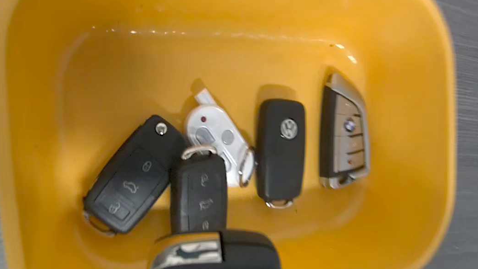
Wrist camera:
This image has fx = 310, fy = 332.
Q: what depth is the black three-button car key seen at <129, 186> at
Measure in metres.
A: 0.159 m.
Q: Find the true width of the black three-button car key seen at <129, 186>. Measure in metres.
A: 0.031 m.
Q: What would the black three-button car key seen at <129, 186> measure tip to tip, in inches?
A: 2.4 in.
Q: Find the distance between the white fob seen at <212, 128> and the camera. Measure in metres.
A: 0.183 m.
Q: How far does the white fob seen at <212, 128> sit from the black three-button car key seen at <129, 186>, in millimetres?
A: 58 mm.
